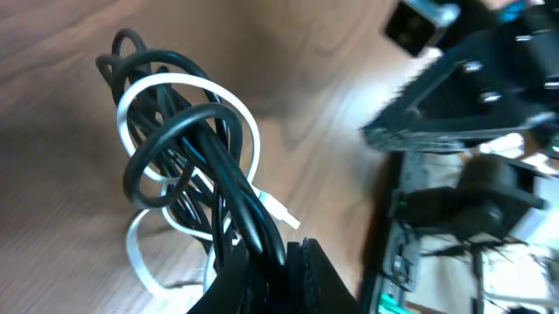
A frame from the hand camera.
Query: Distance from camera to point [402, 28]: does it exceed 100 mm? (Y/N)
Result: Y
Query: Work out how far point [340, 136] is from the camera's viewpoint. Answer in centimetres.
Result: 40.9
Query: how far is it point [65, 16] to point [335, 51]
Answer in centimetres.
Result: 35.6
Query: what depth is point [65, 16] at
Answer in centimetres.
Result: 24.3
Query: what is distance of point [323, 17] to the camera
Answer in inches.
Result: 18.5
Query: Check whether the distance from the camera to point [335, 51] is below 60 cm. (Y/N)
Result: Y
